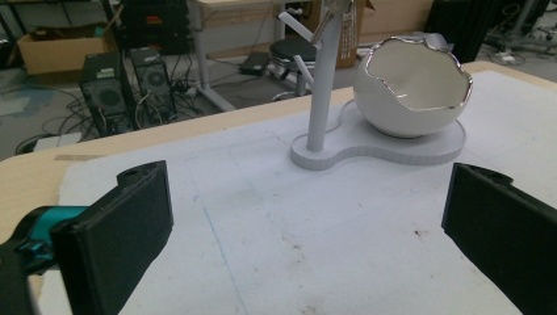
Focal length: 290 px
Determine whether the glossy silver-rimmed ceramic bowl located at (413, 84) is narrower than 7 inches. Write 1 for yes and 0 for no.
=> 1
